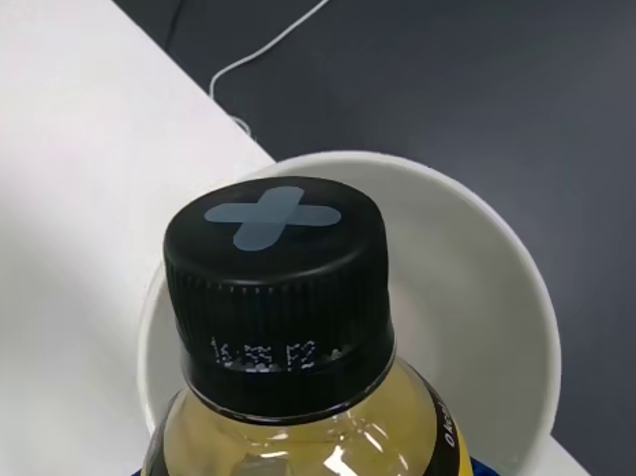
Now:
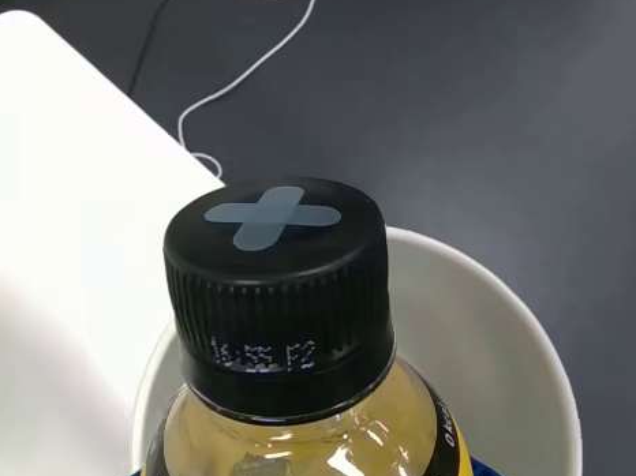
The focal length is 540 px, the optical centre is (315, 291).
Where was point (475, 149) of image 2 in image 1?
[507, 121]
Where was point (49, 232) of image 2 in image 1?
[77, 172]
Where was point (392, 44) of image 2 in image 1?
[428, 11]
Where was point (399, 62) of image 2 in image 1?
[434, 30]
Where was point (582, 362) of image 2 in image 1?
[601, 341]
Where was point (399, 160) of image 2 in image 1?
[428, 130]
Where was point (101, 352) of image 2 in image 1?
[121, 288]
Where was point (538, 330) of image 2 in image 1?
[528, 259]
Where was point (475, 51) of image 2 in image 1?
[513, 20]
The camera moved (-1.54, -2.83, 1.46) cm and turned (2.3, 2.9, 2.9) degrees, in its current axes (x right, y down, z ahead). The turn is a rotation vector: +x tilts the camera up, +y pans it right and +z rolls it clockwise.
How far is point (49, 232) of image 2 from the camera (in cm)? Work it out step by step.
Same point in image 1: (77, 172)
Lens distortion: small
With the camera's turn undone = (77, 172) rotated by (-2.3, -2.9, -2.9) degrees = (40, 205)
Shift in y = 205 - 232 = -27 px
Pixels from centre = 205 - 291 = -86 px
Depth = (focal length × move down - pixels from centre × move ahead) / shift = (540 × (-2.83) - (-86) × 1.46) / (-27) = (-1528.2 - (-125.56)) / (-27) = -1402.64 / (-27) = 51.9 cm
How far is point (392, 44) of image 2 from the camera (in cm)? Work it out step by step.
Same point in image 1: (428, 11)
Lens distortion: small
With the camera's turn undone = (428, 11) rotated by (-2.3, -2.9, -2.9) degrees = (385, 36)
Shift in y = 36 - 44 = -8 px, too small to triangulate
Estimated depth ≈ 135.0 cm
